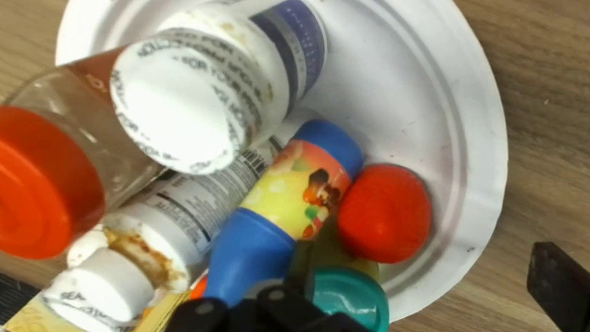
Question: I'm wondering whether the orange toy is less wide than 26 millimeters.
Answer: No.

Question: i need the depth for the bluish label
Answer: 142 millimeters.

Question: So how far away from us is the orange toy in this picture?
Answer: 169 millimeters.

Question: From the teal-lidded container at pixel (351, 298), how far is the white plate at pixel (482, 142)?
Answer: 85 millimeters.

